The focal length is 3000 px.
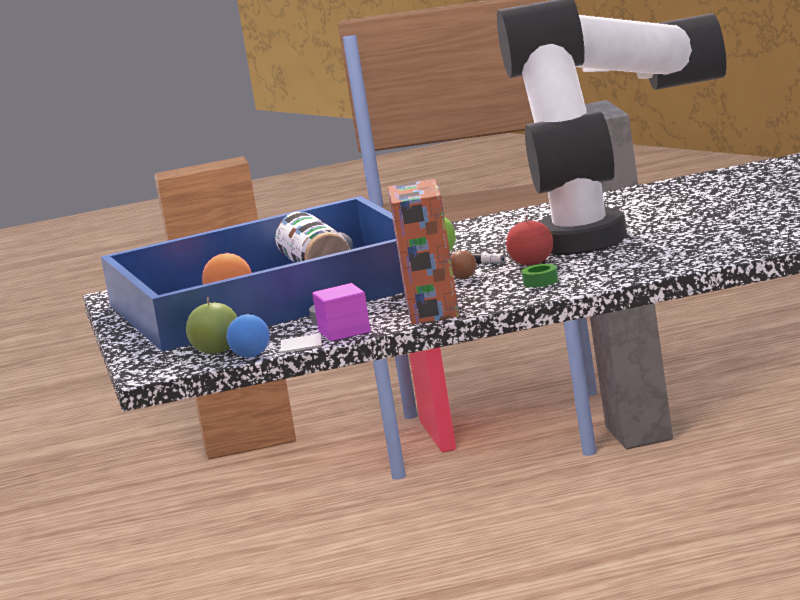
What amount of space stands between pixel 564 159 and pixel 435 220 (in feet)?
0.99

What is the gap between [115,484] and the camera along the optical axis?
6173mm

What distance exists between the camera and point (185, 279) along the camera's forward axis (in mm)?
4364

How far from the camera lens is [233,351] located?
3.97 meters

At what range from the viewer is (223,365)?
3.96 metres

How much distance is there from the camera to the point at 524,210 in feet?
14.80

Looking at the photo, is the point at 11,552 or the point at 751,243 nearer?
the point at 751,243

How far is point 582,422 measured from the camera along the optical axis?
5868mm

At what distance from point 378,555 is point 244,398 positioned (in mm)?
788

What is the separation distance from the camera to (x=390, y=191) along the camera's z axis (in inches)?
158.53

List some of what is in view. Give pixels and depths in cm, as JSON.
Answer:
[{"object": "block", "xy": [341, 312], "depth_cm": 398.2}, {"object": "battery", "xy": [489, 258], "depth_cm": 423.4}]

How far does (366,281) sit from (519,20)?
44.8cm

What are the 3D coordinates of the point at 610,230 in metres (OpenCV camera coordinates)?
(0.296, -0.098, 4.221)

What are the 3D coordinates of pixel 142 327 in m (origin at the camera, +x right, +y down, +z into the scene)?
(-0.357, 0.038, 4.158)

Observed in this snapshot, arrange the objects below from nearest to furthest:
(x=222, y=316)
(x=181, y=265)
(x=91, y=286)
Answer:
(x=222, y=316), (x=181, y=265), (x=91, y=286)

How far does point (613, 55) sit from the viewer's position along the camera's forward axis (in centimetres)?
438.6

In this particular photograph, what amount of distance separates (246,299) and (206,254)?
0.29 metres

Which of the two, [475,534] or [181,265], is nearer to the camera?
[181,265]
